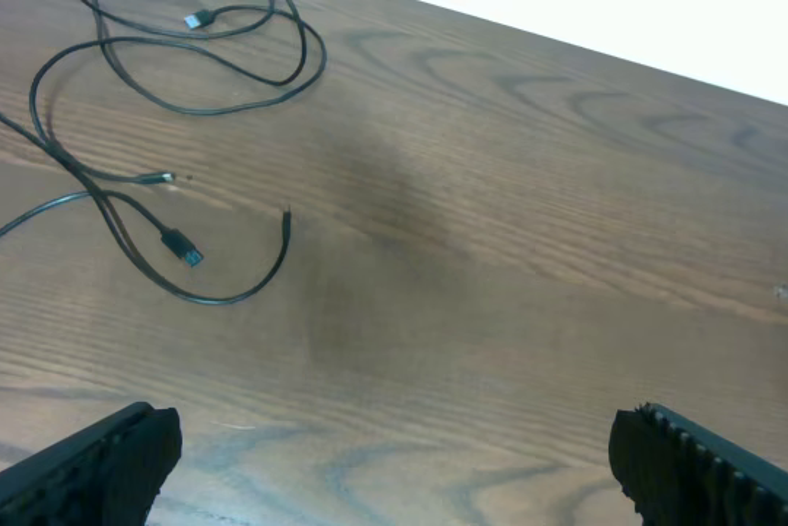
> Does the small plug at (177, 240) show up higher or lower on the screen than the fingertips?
Higher.
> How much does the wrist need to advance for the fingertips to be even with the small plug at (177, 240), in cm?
~32.4 cm.
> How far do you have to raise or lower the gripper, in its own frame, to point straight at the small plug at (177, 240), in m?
Down: 0.098 m.
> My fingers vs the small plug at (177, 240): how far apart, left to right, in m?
Left: 0.202 m.
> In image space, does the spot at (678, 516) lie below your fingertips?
Yes.
